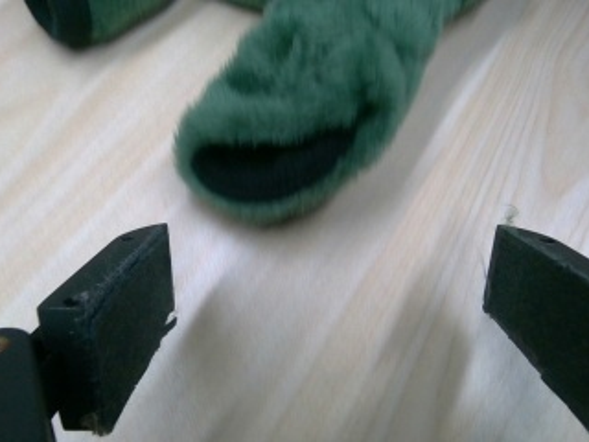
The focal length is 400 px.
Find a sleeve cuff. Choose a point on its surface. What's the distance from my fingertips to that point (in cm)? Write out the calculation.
Where the fingertips would meet: at (328, 247), depth ≈ 11.4 cm
Sleeve cuff: at (273, 170), depth ≈ 10.8 cm
Forward = object depth − fingertip depth = 10.8 − 11.4 = -0.6 cm
Right of the fingertips ≈ -1.5 cm
Down from the fingertips ≈ -2.1 cm
Straight-line distance = √(forward² + right² + down²) = √((-0.6)² + (-1.5)² + (-2.1)²) = 2.6 cm
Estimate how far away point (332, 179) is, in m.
0.108
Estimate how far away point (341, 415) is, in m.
0.102
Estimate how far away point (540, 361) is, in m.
0.075
